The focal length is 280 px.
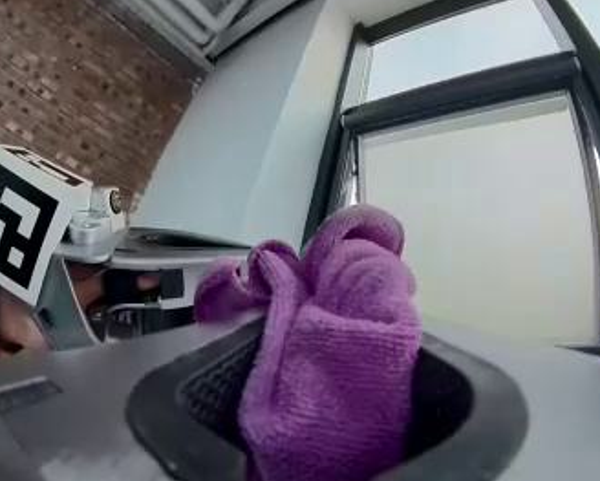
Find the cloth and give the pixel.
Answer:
(326, 377)

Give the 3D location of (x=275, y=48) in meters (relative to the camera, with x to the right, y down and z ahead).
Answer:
(-0.136, -0.861, 1.064)

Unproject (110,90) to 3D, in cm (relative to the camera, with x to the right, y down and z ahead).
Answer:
(-108.5, -75.7, 125.2)

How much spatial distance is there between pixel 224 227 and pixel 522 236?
2.781 feet

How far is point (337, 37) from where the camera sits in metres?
1.008

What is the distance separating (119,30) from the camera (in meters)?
1.202

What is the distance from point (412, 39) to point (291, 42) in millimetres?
577

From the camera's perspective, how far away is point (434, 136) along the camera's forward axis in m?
0.833

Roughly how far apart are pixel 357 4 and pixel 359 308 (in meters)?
1.497

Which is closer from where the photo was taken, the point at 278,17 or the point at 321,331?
the point at 321,331

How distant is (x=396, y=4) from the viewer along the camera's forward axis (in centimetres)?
95.5

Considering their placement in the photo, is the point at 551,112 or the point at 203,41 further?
the point at 203,41

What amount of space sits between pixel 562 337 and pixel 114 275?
955 millimetres

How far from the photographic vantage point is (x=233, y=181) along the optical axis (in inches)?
32.64

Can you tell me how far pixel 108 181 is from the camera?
4.393 ft

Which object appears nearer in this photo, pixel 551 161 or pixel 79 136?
pixel 551 161

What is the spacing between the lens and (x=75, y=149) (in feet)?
3.904

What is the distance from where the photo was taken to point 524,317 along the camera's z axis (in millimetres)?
658
